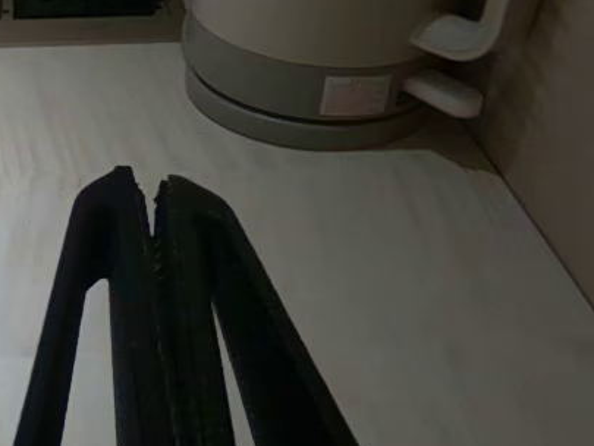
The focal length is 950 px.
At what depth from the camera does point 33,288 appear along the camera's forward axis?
400mm

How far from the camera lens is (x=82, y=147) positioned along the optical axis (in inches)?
19.46

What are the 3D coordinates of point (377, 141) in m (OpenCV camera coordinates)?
(0.039, -0.042, 0.521)

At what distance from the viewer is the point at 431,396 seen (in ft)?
1.256

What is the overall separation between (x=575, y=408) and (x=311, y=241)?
0.132 m

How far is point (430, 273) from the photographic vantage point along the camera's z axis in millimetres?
445

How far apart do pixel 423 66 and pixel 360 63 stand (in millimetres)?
35

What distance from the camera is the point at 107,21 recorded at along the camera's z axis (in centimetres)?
61.9

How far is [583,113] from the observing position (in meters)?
0.442

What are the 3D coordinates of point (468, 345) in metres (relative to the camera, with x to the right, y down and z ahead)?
(0.067, 0.050, 0.410)

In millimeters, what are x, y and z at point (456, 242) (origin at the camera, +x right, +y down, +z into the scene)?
(70, 9, 465)

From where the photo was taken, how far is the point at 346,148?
517 mm

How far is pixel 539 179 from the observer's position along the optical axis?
478 millimetres

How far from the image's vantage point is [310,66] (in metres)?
0.487
